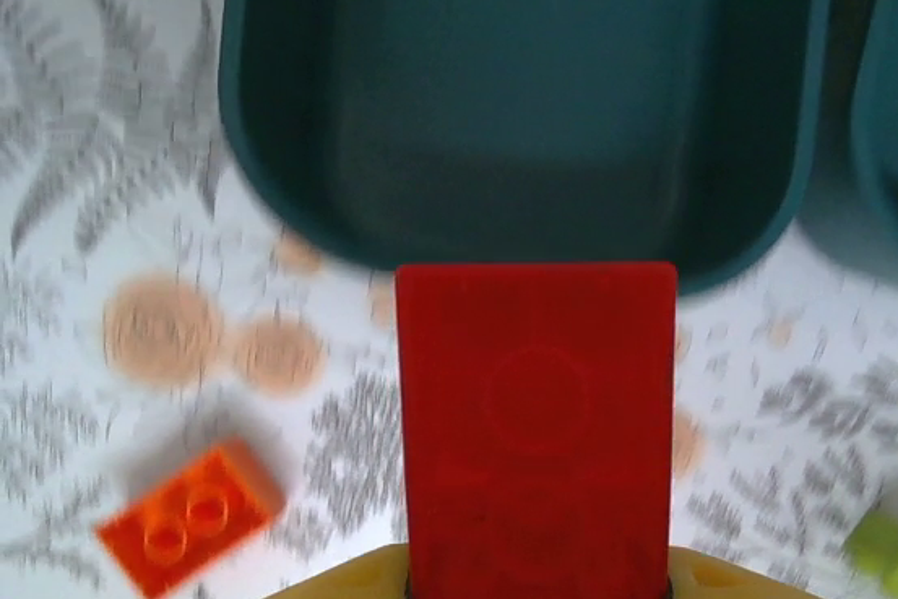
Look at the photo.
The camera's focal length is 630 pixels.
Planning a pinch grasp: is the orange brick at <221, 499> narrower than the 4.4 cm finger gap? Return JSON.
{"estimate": true}
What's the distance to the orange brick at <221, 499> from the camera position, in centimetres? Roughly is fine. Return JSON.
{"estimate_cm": 21}
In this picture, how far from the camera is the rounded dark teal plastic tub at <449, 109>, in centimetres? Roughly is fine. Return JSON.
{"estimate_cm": 23}
